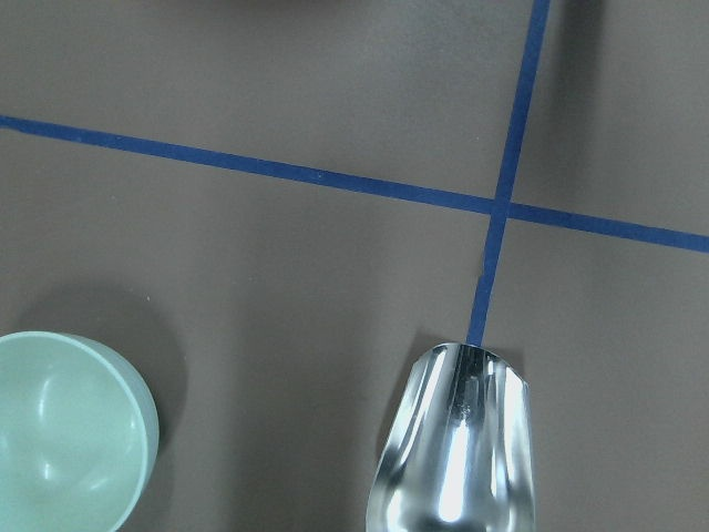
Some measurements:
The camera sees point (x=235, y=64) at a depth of 340 mm.
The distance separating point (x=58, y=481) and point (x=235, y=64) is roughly 305 mm.
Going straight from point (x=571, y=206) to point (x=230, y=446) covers 272 mm.
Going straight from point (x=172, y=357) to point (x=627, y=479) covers 306 mm.
